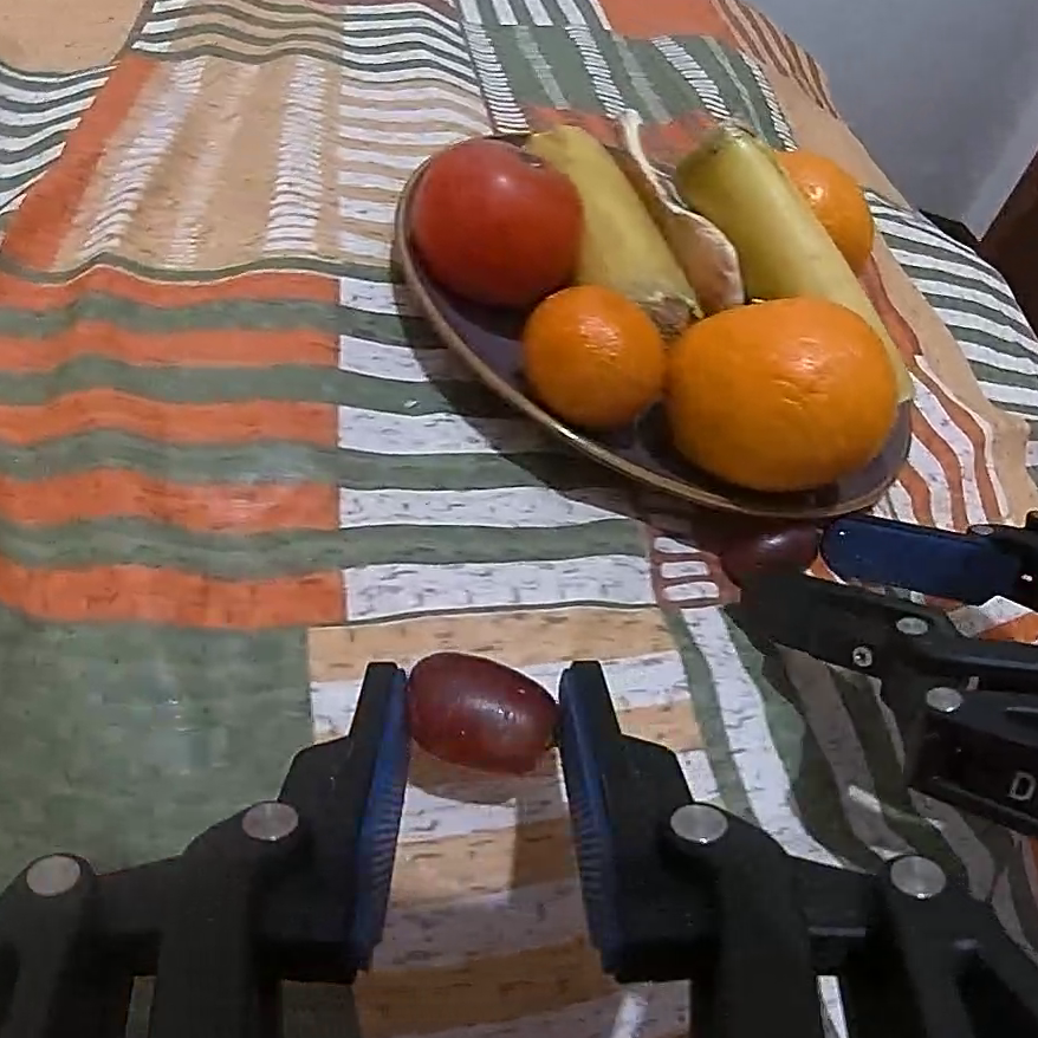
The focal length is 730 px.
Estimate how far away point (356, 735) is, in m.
0.098
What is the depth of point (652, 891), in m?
0.070
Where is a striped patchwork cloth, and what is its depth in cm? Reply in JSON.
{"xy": [73, 390], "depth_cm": 16.7}
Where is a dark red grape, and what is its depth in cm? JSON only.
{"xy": [480, 713], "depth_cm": 11.0}
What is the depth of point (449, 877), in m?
0.123
